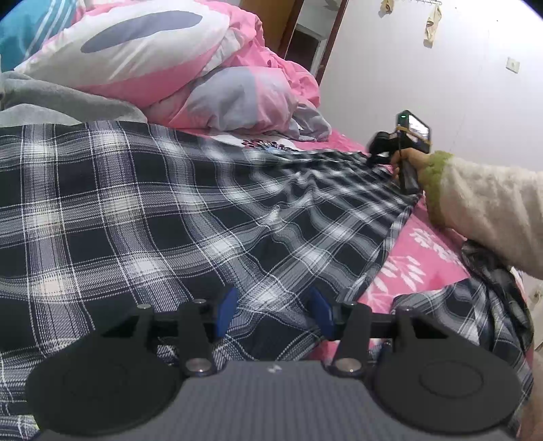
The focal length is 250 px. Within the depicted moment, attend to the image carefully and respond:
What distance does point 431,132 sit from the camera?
126.7cm

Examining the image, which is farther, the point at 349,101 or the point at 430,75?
the point at 349,101

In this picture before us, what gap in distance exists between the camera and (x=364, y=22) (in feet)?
4.602

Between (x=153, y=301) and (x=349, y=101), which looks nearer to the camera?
(x=153, y=301)

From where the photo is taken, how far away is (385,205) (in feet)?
1.213

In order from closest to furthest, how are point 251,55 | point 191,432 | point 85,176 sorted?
point 191,432
point 85,176
point 251,55

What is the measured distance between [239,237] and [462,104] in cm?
162.6

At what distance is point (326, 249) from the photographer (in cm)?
22.2

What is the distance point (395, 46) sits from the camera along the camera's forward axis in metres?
1.283

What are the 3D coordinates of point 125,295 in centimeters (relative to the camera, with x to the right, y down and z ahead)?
(-8.2, 3.5, 12.1)

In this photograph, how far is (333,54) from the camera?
67.64 inches

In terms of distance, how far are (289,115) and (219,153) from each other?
299 millimetres

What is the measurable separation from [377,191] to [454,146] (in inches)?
48.61

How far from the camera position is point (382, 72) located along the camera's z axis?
1.428m

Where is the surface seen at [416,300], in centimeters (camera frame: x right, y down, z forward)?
(10.8, 5.2, 16.6)

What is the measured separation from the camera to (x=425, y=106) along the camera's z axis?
4.120 ft

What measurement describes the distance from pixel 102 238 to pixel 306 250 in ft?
0.526

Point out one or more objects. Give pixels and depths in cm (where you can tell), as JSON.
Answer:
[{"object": "black-and-white plaid garment", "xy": [170, 210], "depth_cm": 18.8}, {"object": "doorway", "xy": [305, 44]}, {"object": "white wall", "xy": [441, 68], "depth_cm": 108.0}, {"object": "grey blanket", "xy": [51, 102]}, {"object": "cream sleeve", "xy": [482, 204], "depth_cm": 27.2}]
